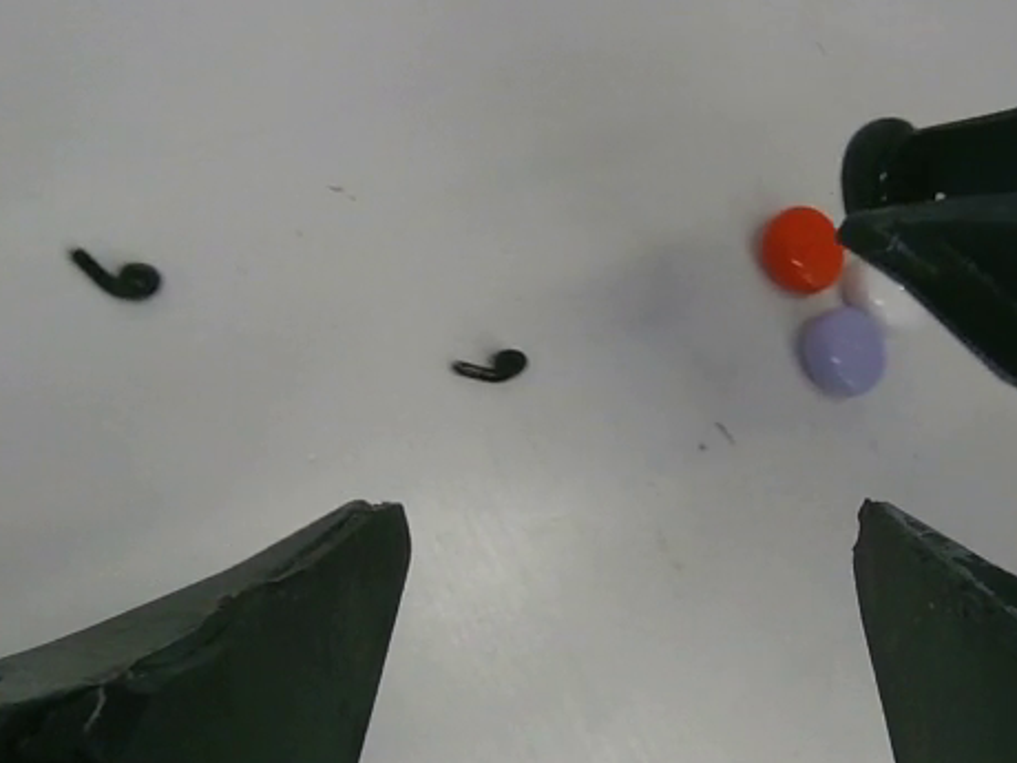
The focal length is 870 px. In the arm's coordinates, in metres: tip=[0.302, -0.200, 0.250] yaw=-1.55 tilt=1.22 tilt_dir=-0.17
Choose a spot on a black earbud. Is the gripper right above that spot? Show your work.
Black earbud: at (138, 281)
Where the gripper would land: (368, 606)
Offset right in the image ≈ -0.100 m
Offset up in the image ≈ 0.118 m
Image right, in the arm's axes = (cos(yaw), sin(yaw)) = (cos(-1.55), sin(-1.55)) = (0.021, -1.000)
Image up, in the arm's axes = (-sin(yaw), cos(yaw)) = (1.000, 0.021)
Move = offset right × image right + offset up × image up = -0.100 × (0.021, -1.000) + 0.118 × (1.000, 0.021) = (0.116, 0.102) m
Target = tip + move = (0.302, -0.200) + (0.116, 0.102) = (0.418, -0.098) m
Length of the move = √(0.116² + 0.102²) = 0.154 m
Lined up (within 0.02 m)? 0.154 ≥ 0.02, so no
